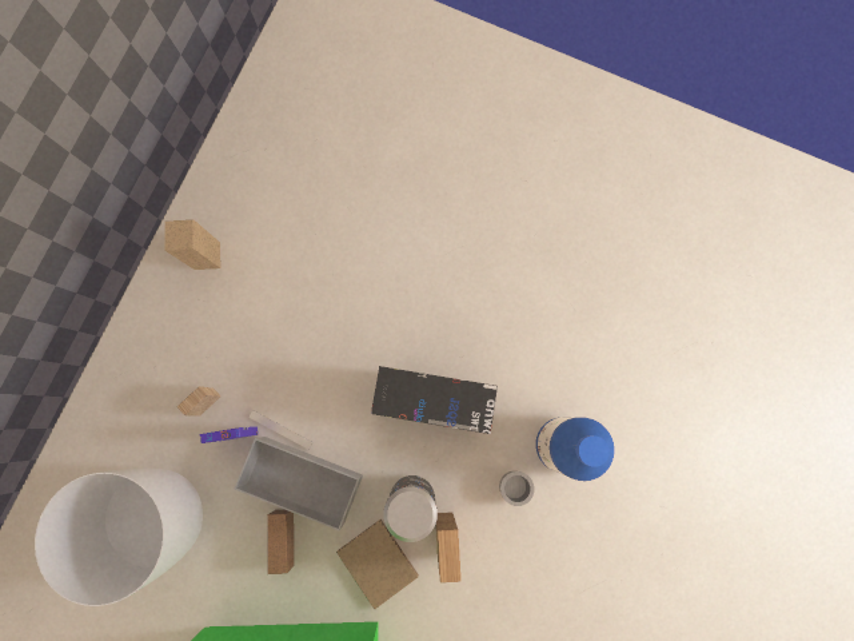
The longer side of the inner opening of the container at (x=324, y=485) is 12.3 centimeters.
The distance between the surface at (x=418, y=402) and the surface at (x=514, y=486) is 17.3 centimeters.
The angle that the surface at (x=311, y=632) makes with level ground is 90°.
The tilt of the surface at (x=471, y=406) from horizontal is 0°.
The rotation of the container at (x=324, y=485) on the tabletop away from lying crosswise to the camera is 21°.
